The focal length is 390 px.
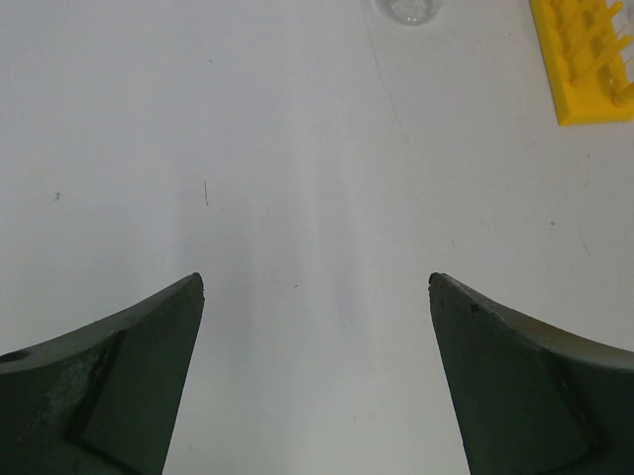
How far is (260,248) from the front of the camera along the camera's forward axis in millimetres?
356

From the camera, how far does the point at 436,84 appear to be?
403 millimetres

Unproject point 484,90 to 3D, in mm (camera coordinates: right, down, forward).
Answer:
(173, -158, 404)

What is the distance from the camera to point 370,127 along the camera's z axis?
38.8 centimetres

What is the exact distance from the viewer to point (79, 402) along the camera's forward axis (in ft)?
0.248

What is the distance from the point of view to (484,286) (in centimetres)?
35.7

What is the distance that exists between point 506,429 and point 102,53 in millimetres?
472

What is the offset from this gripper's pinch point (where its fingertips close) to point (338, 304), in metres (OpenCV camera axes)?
(0.018, 0.039, 0.199)

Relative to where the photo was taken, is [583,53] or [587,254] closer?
[587,254]

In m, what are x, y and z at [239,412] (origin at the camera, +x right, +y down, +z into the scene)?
(-0.068, 0.145, 0.324)

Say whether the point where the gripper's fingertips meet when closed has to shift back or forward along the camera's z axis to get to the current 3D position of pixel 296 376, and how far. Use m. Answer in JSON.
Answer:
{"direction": "forward", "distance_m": 0.183}

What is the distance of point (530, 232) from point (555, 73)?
0.576 feet

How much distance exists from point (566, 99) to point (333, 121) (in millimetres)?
239

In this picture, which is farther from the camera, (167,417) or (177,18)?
(177,18)

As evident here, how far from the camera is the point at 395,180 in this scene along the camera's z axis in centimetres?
37.7

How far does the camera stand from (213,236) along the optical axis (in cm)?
35.7

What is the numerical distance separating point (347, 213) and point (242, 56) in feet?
0.656

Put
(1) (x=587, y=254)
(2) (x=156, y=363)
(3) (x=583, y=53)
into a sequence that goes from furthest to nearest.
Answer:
1. (3) (x=583, y=53)
2. (1) (x=587, y=254)
3. (2) (x=156, y=363)

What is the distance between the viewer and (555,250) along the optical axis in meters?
0.368

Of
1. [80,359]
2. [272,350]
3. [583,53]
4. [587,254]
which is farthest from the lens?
[583,53]

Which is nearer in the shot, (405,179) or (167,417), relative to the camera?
(167,417)

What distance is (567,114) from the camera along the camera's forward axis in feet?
1.280

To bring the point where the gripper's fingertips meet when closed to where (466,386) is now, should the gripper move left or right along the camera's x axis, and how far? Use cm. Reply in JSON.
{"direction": "right", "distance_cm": 4.4}

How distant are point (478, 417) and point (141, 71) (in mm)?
428

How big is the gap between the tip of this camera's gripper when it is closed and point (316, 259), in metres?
0.207

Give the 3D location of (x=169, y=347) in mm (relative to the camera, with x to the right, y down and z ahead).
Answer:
(-46, 33, 119)

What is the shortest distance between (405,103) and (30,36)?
39.4 cm
